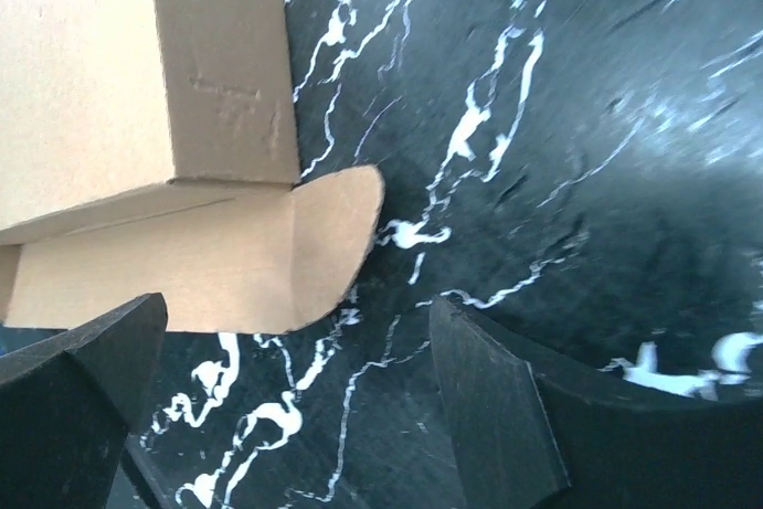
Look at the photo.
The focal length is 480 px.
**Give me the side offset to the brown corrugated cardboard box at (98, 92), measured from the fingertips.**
Left by 6.8 centimeters.

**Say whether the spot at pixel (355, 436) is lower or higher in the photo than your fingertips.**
Lower.

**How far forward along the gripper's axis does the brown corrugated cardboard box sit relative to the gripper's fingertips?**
6.7 centimeters.

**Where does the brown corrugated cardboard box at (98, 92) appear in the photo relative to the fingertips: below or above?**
Above.

